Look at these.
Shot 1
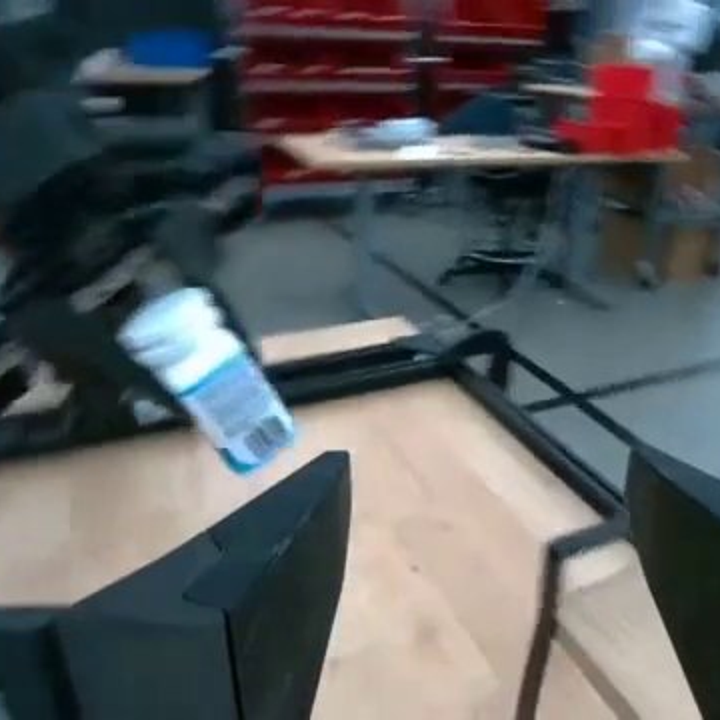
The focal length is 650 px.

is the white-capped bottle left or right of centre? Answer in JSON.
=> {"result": "left"}
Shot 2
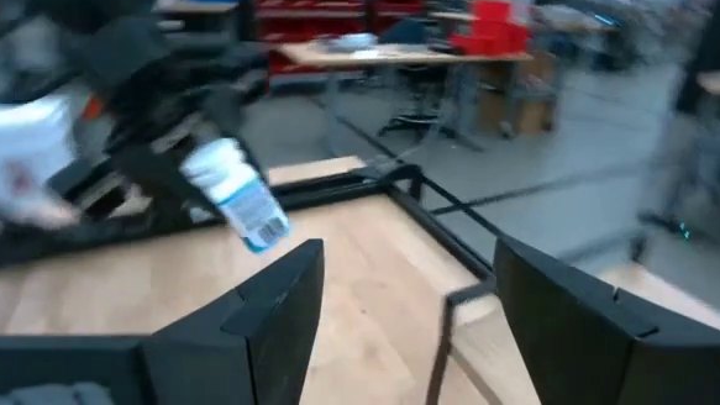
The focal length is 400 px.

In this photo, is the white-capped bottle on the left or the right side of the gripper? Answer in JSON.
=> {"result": "left"}
